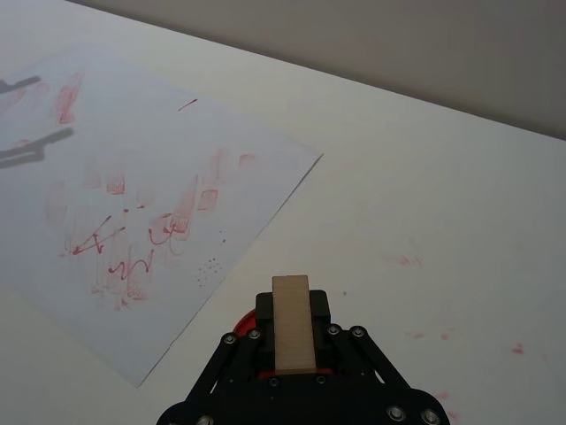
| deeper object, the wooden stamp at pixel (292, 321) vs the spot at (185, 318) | spot at (185, 318) |
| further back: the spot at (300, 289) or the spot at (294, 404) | spot at (300, 289) |
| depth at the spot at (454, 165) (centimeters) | 29.0 |
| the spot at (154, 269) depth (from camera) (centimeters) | 22.4 |
